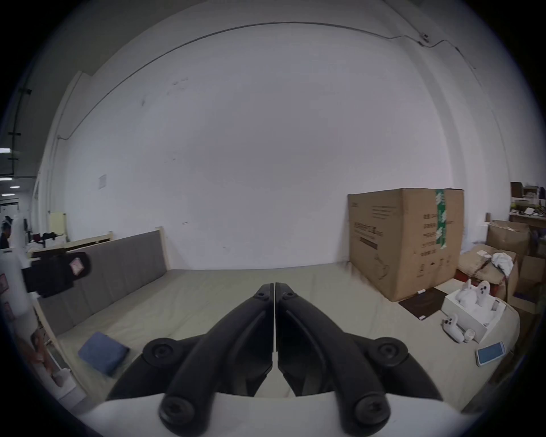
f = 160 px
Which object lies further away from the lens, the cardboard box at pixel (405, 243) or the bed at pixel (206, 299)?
the bed
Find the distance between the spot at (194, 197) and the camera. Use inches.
~45.9 inches
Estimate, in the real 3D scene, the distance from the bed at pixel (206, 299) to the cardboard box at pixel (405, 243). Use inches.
~38.3 inches
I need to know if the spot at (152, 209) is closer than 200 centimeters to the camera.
yep
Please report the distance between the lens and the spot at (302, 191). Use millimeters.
~1110 millimeters
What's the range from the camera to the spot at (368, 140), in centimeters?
~102.3 centimeters
